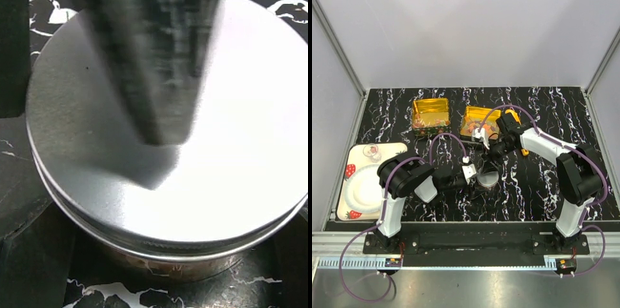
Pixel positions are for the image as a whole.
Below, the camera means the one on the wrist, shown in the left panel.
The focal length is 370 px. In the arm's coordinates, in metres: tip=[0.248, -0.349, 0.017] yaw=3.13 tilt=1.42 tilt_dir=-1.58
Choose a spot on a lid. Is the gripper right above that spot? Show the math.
Lid: at (258, 116)
Where the gripper would land: (178, 196)
Offset right in the image ≈ 0.021 m
Offset up in the image ≈ -0.004 m
Image right, in the arm's axes = (cos(yaw), sin(yaw)) = (cos(3.13), sin(3.13)) = (-1.000, 0.012)
Image up, in the arm's axes = (-sin(yaw), cos(yaw)) = (-0.012, -1.000)
Move = offset right · image right + offset up · image up = 0.021 · (-1.000, 0.012) + (-0.004) · (-0.012, -1.000) = (-0.021, 0.004) m
Target = tip + move = (0.248, -0.349) + (-0.021, 0.004) = (0.227, -0.345) m
Distance to move = √((-0.021)² + 0.004²) = 0.021 m
Lined up (within 0.02 m)? 0.021 ≥ 0.02, so no
